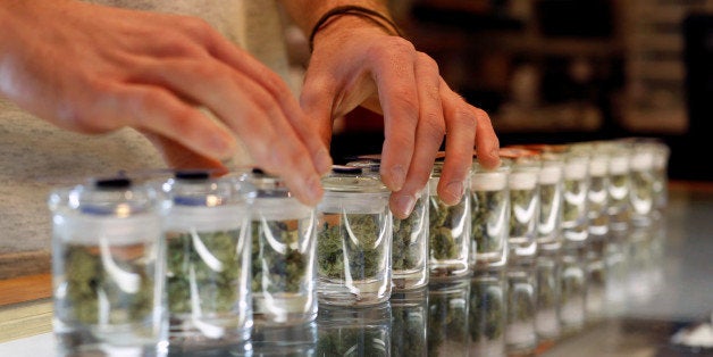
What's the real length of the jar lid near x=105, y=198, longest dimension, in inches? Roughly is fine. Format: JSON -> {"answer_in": 2}
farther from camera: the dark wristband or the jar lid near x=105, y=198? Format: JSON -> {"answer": "dark wristband"}
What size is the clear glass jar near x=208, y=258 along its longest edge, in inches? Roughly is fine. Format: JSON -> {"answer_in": 3}
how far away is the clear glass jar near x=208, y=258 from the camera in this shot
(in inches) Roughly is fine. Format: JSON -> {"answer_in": 27}
